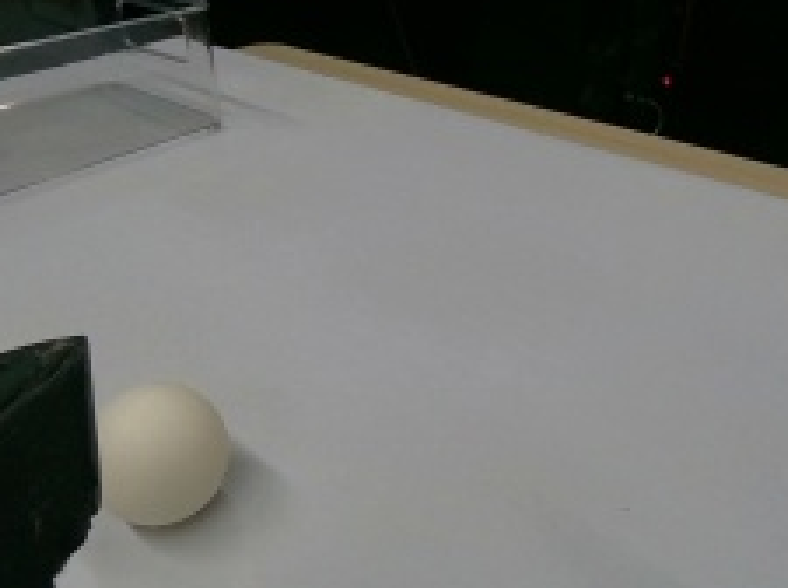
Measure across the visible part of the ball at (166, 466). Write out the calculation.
True span ≈ 3.8 cm
Edge pixels: (166, 386), (166, 526)
Span in pixels = 526 - 386 = 140 px
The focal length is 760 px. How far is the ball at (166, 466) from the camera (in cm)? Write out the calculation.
Depth = focal length * true span / span in pixels = 760 * 3.8 / 140 = 20.6 cm
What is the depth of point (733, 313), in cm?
30.6
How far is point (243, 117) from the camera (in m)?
0.527
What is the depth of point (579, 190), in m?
0.410
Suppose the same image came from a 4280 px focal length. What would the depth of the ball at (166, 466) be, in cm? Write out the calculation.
Depth = focal length * true span / span in pixels = 4280 * 3.8 / 140 = 116.2 cm
